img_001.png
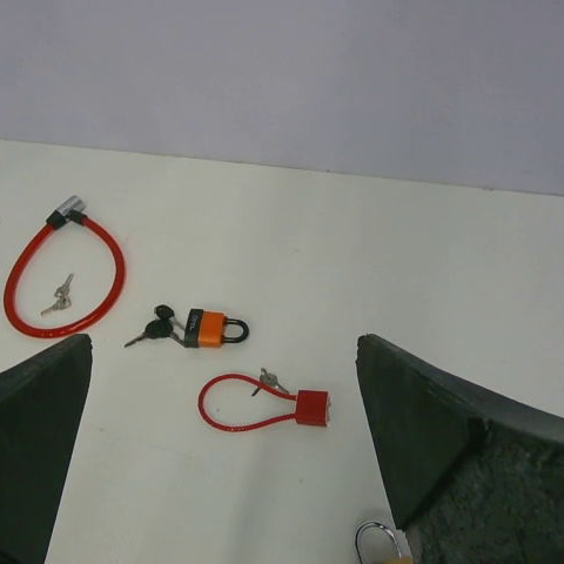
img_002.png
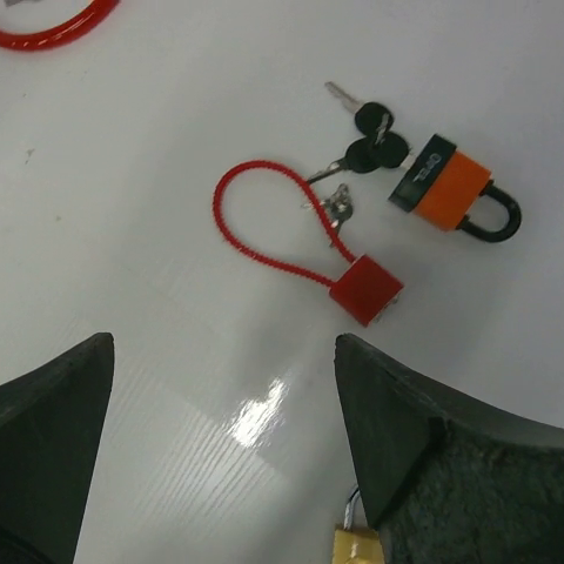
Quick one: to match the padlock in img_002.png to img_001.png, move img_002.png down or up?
down
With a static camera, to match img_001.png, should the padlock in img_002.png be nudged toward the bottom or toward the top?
toward the bottom
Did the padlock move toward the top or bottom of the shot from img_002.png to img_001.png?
bottom
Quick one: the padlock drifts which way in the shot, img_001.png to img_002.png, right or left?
right
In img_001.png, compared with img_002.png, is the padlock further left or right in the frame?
left
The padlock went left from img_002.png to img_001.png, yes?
yes
